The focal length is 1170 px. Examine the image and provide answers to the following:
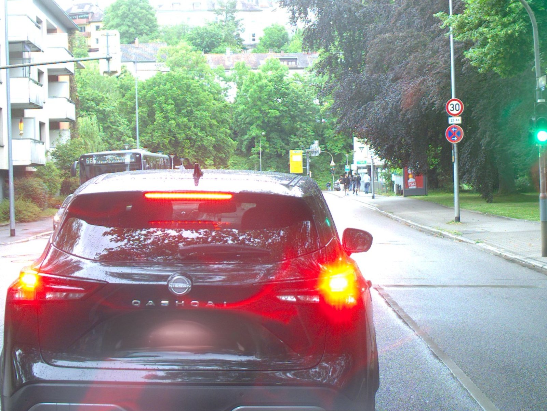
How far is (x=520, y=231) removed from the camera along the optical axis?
32.5 metres

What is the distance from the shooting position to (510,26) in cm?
3158

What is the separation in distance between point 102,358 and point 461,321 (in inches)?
351

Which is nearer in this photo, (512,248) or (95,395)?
(95,395)

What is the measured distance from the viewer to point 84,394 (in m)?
5.16

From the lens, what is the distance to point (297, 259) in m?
5.27

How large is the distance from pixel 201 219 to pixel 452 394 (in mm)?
4182

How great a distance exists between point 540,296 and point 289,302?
11.8m

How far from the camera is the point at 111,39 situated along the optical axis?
35.6m

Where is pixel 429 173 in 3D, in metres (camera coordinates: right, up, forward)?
(9.27, 1.90, 69.44)

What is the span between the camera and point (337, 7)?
207 ft

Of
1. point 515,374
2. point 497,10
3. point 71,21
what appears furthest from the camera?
point 71,21

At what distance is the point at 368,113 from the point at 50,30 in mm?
15772

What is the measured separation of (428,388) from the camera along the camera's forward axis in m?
9.00

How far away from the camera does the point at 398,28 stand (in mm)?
57018

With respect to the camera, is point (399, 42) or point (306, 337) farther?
point (399, 42)

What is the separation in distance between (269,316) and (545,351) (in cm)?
643

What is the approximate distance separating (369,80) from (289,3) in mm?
8455

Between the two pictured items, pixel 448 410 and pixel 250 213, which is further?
pixel 448 410

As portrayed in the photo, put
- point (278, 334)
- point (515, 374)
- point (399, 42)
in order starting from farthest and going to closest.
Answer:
point (399, 42) > point (515, 374) > point (278, 334)

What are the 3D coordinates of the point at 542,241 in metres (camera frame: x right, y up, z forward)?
(6.46, -0.85, 28.08)

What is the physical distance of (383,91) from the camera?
6192 cm

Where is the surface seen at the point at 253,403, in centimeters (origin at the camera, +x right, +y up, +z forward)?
(-9, -85, 509)
